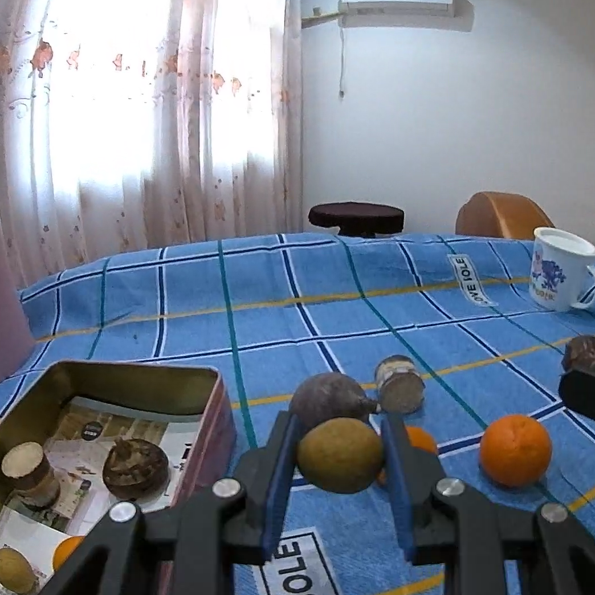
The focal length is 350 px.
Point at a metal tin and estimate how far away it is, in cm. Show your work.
Pixel: (400, 385)
Edges: (394, 355), (405, 414)
Size in pixels = √((405 - 394)² + (414 - 355)²) = 60 px
Physical size ≈ 4.3 cm
Depth = focal length × physical size / size in pixels = 350 × 4.3 / 60 = 25.1 cm
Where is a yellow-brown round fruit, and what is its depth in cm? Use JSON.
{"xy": [341, 457], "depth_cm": 10.3}
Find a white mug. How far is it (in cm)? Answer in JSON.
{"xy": [562, 256], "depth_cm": 37.5}
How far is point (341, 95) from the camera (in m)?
2.12
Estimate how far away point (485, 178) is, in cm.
217.1
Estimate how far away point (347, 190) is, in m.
2.45
